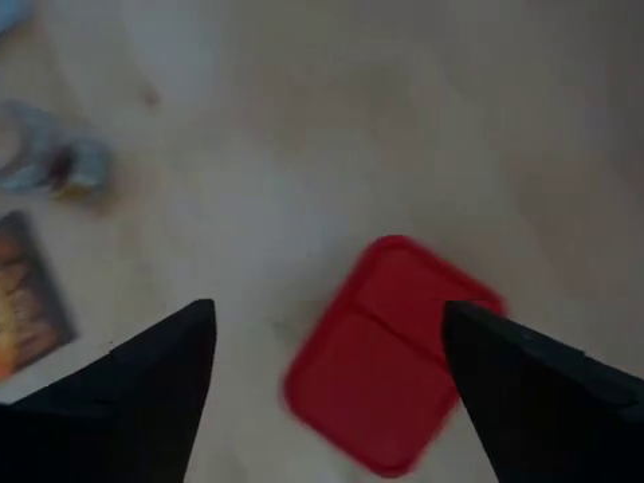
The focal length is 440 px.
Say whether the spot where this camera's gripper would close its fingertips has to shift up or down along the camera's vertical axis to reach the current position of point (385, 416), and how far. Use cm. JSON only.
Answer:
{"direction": "down", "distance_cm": 3.2}

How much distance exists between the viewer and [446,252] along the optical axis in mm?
212

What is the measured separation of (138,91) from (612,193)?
0.239m

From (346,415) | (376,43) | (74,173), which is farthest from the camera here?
(376,43)

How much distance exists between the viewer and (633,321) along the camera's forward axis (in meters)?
0.205

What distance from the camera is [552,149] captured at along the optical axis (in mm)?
211

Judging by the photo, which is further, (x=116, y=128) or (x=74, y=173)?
(x=116, y=128)

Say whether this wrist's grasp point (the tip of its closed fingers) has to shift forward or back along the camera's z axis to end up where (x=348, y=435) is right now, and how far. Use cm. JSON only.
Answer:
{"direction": "forward", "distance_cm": 2.0}

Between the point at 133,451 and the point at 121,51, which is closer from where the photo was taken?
the point at 133,451

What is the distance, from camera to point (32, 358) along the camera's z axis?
223 mm

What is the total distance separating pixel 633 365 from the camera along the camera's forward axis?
0.205 metres

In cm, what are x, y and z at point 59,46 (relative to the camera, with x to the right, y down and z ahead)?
(-14.8, -11.0, 23.3)

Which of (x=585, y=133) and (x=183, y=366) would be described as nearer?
(x=183, y=366)

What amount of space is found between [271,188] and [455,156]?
0.090m

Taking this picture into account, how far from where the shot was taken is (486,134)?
0.213 m

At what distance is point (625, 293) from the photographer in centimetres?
20.6

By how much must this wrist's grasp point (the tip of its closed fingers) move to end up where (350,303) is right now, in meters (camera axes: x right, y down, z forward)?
(0.007, 0.000, 0.023)

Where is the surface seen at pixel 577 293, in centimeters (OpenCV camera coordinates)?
(11.6, 2.4, 20.8)

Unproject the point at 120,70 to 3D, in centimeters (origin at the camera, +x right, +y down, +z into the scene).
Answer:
(-11.0, -9.3, 22.9)

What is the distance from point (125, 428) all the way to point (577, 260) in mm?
208

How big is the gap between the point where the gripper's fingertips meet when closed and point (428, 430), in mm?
50

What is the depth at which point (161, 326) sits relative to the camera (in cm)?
8.5

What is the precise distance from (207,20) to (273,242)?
123 mm

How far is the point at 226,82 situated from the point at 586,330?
0.211 metres

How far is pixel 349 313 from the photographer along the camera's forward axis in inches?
5.18

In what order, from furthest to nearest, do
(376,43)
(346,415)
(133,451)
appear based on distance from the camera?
(376,43)
(346,415)
(133,451)

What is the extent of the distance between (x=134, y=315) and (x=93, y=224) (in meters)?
0.054
